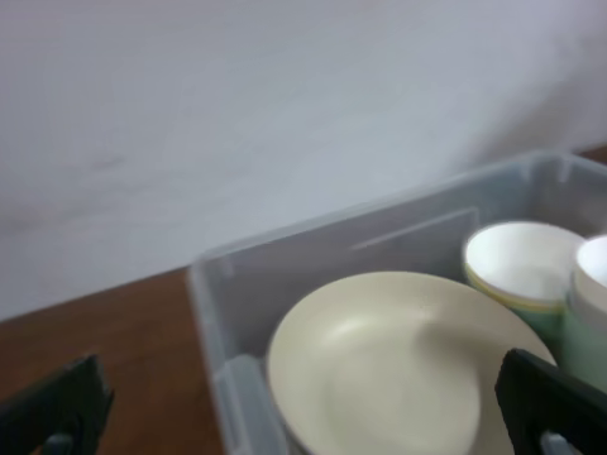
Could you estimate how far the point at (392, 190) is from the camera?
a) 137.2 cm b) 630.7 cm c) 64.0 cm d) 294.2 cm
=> c
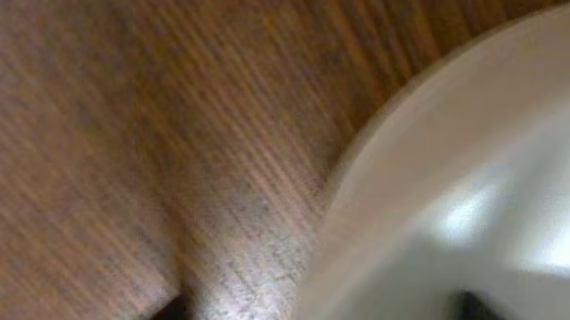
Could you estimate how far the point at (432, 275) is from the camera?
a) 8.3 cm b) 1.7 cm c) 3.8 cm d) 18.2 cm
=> a
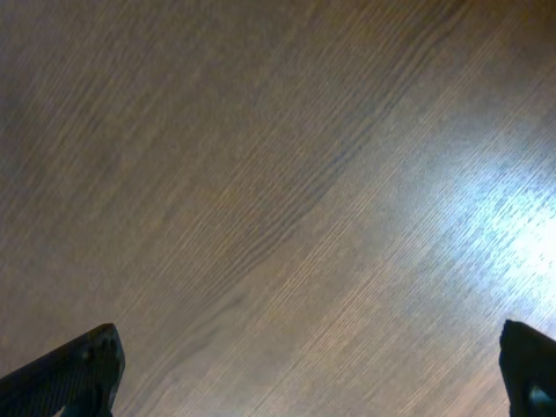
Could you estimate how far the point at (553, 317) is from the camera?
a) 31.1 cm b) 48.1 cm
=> a
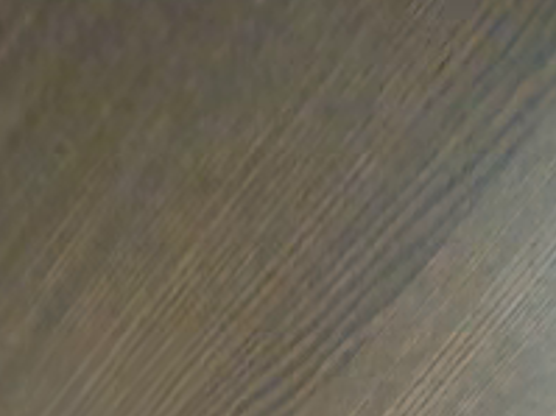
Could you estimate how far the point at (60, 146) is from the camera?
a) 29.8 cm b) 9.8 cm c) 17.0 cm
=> a
